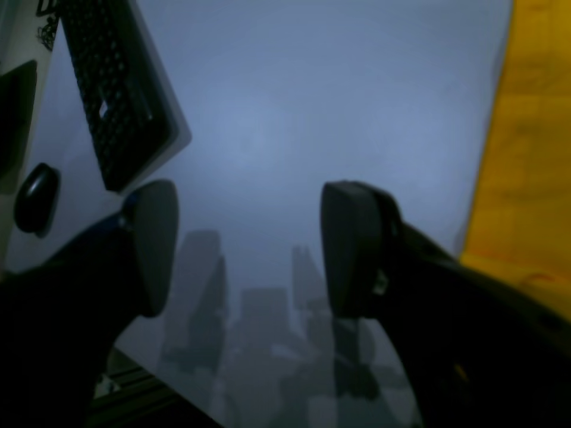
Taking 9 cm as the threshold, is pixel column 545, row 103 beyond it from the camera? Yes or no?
yes
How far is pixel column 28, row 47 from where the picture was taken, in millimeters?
3180 mm
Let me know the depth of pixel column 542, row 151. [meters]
0.190 m
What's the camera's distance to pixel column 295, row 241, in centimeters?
26.7 cm
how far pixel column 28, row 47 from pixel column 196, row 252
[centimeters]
429.0 cm
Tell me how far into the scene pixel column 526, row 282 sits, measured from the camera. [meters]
0.172 m
